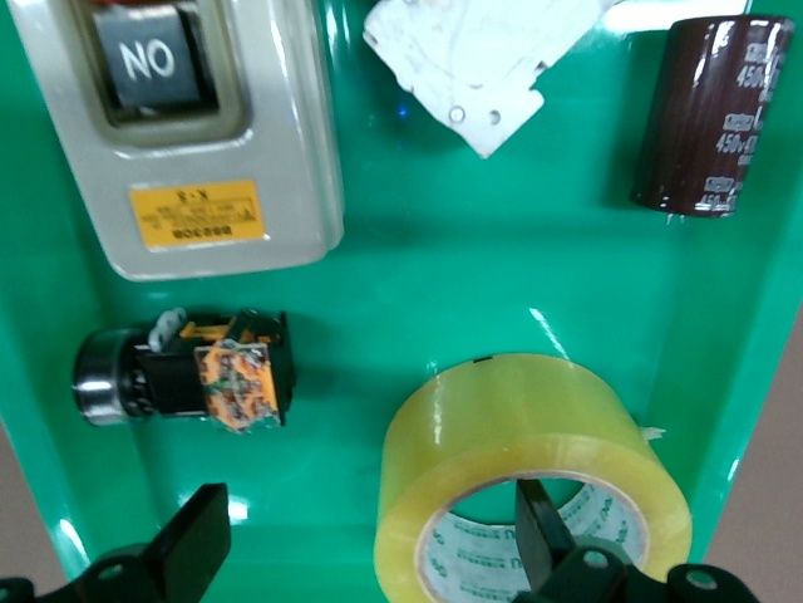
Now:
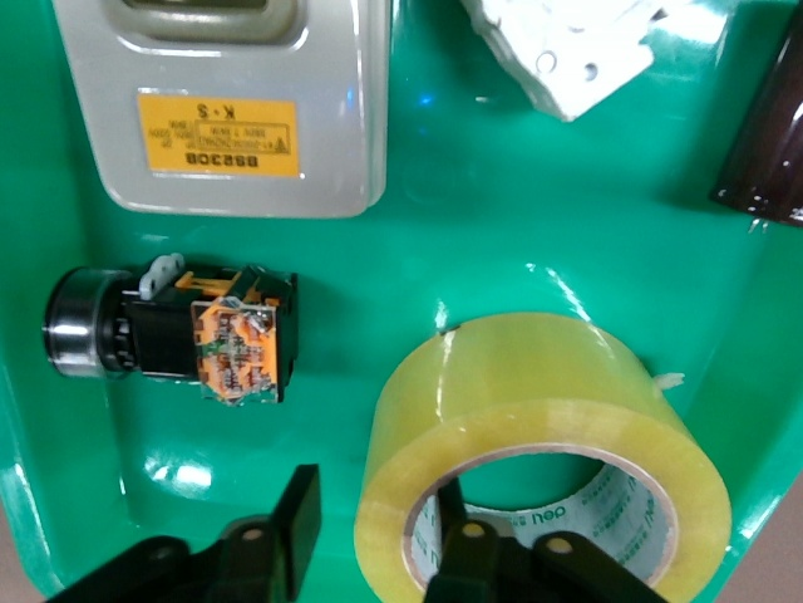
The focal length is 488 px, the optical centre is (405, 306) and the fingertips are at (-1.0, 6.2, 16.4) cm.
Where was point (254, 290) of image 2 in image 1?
[247, 331]
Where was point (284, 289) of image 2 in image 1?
[274, 327]
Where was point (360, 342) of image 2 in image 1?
[350, 364]
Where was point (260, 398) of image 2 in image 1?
[265, 425]
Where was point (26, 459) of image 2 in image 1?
[70, 503]
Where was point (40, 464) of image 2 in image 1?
[83, 505]
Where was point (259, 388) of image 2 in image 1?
[262, 416]
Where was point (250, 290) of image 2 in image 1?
[244, 332]
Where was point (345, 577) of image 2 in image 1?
[367, 581]
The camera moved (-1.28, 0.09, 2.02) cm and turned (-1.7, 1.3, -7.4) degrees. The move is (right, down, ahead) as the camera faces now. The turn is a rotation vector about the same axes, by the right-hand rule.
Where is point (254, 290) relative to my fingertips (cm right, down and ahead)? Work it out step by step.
Same point in image 1: (247, 331)
Lens distortion: small
With the camera's turn undone = (247, 331) rotated by (1.7, -1.3, 7.4) degrees = (234, 295)
Disparity in x = 234 − 254 = -20 px
Pixels from centre = 234 − 405 = -171 px
Depth = (focal length × move right − pixels from centre × move ahead) / disparity = (488 × (-1.28) − (-171) × 2.02) / (-20) = (-624.64 − (-345.42)) / (-20) = -279.22 / (-20) = 14.0 cm
Right of the camera = (x − centre x) × depth / focal length = (254 − 405) × 14.0 / 488 = -4.3 cm
Down from the camera = (y − centre y) × depth / focal length = (290 − 306) × 14.0 / 488 = -0.5 cm
From the fingertips = (right, down, depth) − fingertips = (-4.3, -0.5, 14.0) − (-1.0, 6.2, 16.4) = (-3.3, -6.7, -2.4) cm
If I closed now, would that point be between the fingertips? no
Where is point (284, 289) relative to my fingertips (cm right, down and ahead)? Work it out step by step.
Same point in image 1: (274, 327)
Lens distortion: small
With the camera's turn undone = (274, 327) rotated by (1.7, -1.3, 7.4) degrees = (261, 295)
Disparity in x = 261 − 284 = -23 px
Pixels from centre = 261 − 405 = -144 px
Depth = (focal length × move right − pixels from centre × move ahead) / disparity = (488 × (-1.28) − (-144) × 2.02) / (-23) = (-624.64 − (-290.88)) / (-23) = -333.76 / (-23) = 14.5 cm
Right of the camera = (x − centre x) × depth / focal length = (284 − 405) × 14.5 / 488 = -3.6 cm
Down from the camera = (y − centre y) × depth / focal length = (289 − 306) × 14.5 / 488 = -0.5 cm
From the fingertips = (right, down, depth) − fingertips = (-3.6, -0.5, 14.5) − (-1.0, 6.2, 16.4) = (-2.6, -6.7, -1.9) cm
If I closed now, would that point be between the fingertips? no
